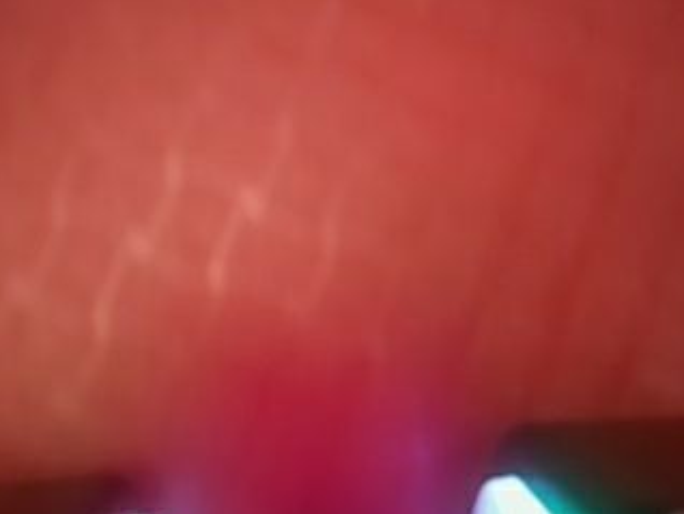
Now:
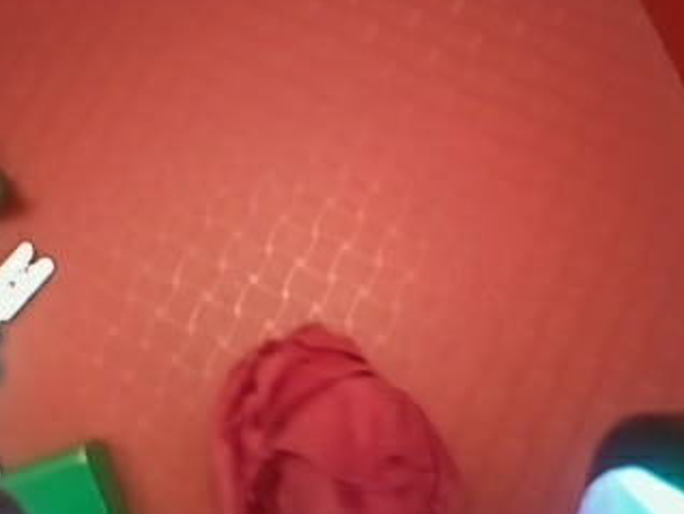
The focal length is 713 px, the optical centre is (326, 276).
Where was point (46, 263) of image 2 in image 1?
out of view
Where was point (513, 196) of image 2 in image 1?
[543, 129]
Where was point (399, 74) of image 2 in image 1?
out of view
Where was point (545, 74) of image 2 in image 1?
out of view
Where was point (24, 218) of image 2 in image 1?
out of view
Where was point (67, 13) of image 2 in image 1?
out of view
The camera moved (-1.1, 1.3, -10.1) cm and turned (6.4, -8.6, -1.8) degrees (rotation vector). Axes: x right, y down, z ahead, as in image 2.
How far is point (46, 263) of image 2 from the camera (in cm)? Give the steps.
Same point in image 1: out of view, so can't triangulate
Depth by eye ≈ 17.2 cm
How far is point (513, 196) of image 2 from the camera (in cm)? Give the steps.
Same point in image 1: (543, 129)
Lens distortion: small
Corrected for the turn = (543, 129) rotated by (-6.4, 8.6, 1.8) degrees = (665, 213)
Shift in x = 665 - 513 = 152 px
Pixels from centre = 665 - 326 = 339 px
Depth = (focal length × move right - pixels from centre × move ahead) / shift = (713 × (-1.1) - 339 × (-10.1)) / 152 = (-784.3 - (-3423.9)) / 152 = 2639.6 / 152 = 17.4 cm
